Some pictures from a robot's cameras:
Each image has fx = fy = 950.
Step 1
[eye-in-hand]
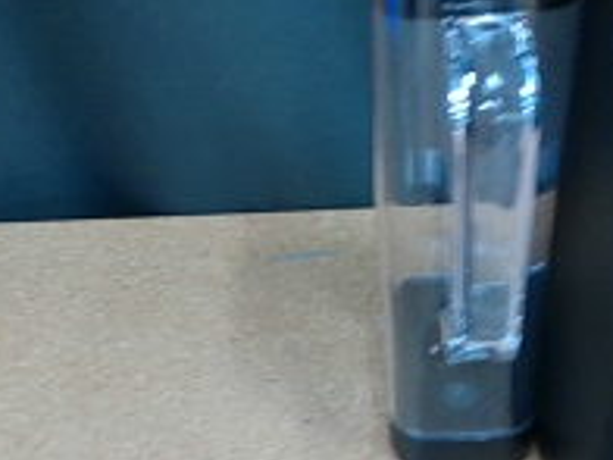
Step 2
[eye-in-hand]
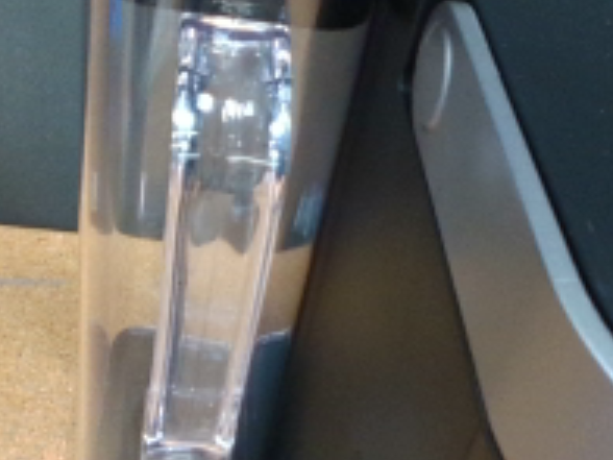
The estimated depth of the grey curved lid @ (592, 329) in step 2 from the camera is 13.5 cm.
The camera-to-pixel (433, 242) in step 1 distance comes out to 38.5 cm.
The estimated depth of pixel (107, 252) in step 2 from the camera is 29.4 cm.
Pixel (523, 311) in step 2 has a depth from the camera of 15.2 cm.
